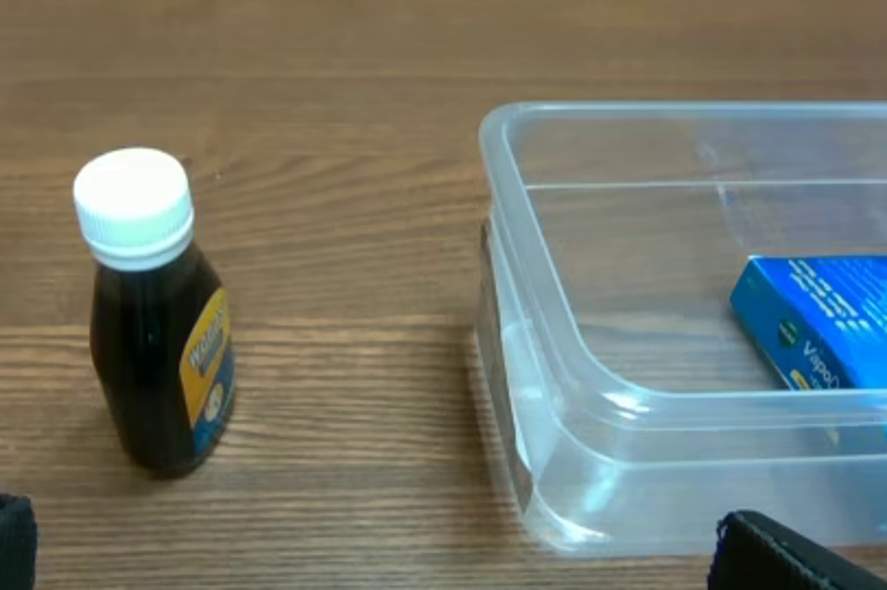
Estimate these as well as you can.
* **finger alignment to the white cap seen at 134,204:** left by 5.9 centimetres, then up by 1.2 centimetres
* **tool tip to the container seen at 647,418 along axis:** 6.4 centimetres
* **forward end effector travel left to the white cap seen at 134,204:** 10.0 centimetres
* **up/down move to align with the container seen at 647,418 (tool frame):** down by 2.8 centimetres
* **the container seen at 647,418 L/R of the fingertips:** right
